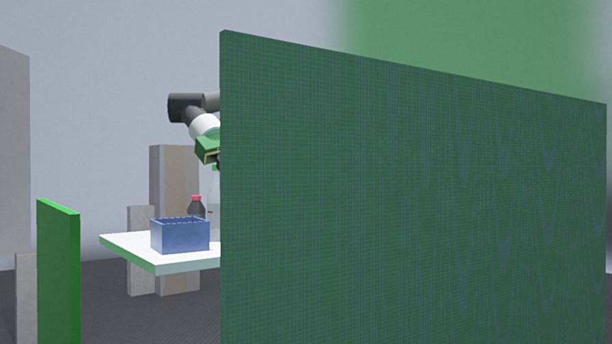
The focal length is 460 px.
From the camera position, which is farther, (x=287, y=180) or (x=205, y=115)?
(x=205, y=115)

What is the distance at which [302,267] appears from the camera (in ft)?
2.743

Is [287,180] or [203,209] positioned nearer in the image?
[287,180]

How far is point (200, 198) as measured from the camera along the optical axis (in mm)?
1409

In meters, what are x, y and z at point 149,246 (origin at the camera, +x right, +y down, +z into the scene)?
(-0.433, 0.207, 1.267)

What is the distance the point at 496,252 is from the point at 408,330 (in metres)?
0.371

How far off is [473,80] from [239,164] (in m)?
0.691

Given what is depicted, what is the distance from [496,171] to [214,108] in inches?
29.38

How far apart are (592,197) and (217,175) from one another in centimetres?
126.3

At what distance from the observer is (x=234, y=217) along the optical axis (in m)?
0.753

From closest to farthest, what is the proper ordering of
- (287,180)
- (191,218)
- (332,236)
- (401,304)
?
(287,180)
(332,236)
(401,304)
(191,218)

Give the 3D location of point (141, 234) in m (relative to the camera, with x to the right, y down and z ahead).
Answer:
(-0.548, 0.208, 1.518)

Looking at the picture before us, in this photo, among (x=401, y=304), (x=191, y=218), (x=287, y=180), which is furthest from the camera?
(x=191, y=218)

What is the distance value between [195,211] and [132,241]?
0.204 meters

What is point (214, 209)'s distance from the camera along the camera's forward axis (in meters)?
1.355

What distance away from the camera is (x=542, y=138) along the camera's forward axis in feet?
4.451

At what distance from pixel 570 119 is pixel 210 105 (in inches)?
45.21

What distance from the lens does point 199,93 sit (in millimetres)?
961

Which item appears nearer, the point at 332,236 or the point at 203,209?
the point at 332,236

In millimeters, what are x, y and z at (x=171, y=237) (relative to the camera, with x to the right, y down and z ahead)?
(-342, 168, 1165)

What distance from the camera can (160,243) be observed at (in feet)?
3.809

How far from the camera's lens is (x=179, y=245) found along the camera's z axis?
1.176 m

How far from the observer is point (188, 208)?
1.395 metres
